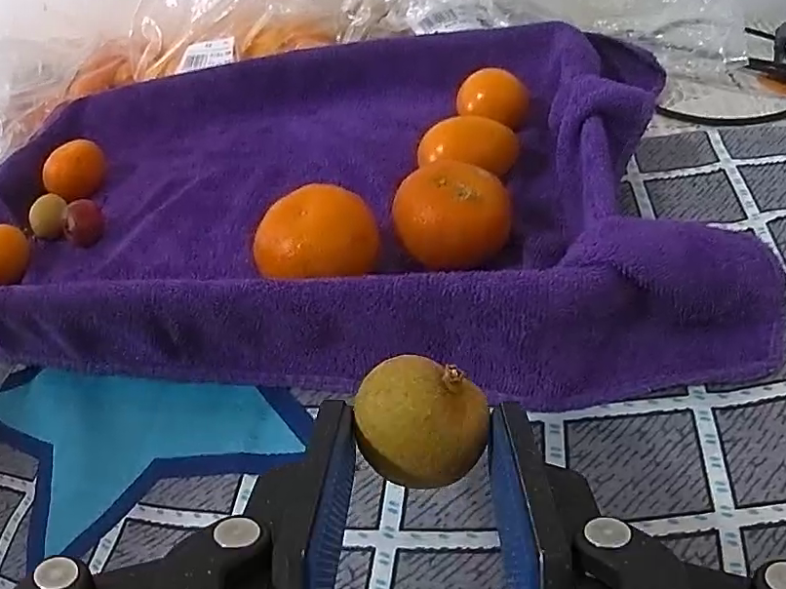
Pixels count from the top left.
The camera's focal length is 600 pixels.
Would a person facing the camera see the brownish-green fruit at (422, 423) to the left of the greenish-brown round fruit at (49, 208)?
Yes
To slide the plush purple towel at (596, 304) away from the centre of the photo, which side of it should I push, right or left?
Left
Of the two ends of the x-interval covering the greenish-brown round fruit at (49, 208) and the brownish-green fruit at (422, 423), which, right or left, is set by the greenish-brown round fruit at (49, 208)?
Left
